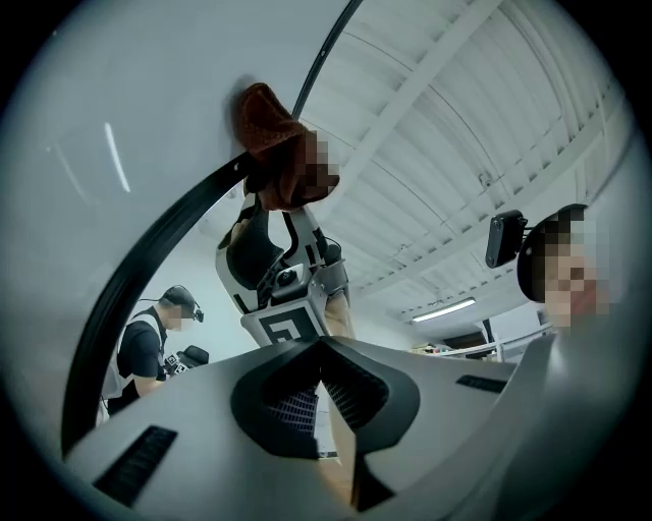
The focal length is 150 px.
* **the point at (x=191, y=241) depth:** 6.6 ft.
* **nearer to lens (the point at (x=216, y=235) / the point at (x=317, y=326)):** The point at (x=317, y=326).
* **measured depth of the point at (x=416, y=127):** 2.7 ft.
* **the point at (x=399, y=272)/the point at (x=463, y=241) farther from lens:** The point at (x=399, y=272).
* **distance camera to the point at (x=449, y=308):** 6.6 ft.
